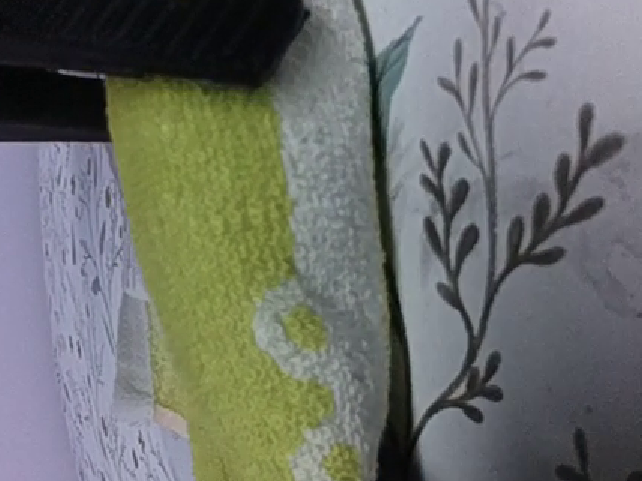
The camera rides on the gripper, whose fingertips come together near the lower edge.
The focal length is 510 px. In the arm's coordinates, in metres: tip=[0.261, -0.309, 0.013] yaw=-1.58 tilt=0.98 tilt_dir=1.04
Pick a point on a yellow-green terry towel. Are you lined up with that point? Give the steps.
Yellow-green terry towel: pixel (251, 185)
Spot straight below the gripper: (358, 456)
Gap right in the picture ~ 0.011 m, ignoring height (the point only appears left of the landing spot because of the viewpoint)
Gap up in the picture ~ 0.056 m
Picture right, in the arm's axes = (cos(yaw), sin(yaw)) = (cos(-1.58), sin(-1.58)) = (-0.009, -1.000)
Picture up, in the arm's axes = (-sin(yaw), cos(yaw)) = (1.000, -0.009)
Move = gap right * picture right + gap up * picture up = 0.011 * (-0.009, -1.000) + 0.056 * (1.000, -0.009) = (0.056, -0.012) m
Goal = tip + move = (0.261, -0.309) + (0.056, -0.012) = (0.317, -0.321) m
Length of the move = sqrt(0.056**2 + (-0.012)**2) = 0.057 m
Lined up (within 0.02 m)? 0.057 >= 0.02, so no
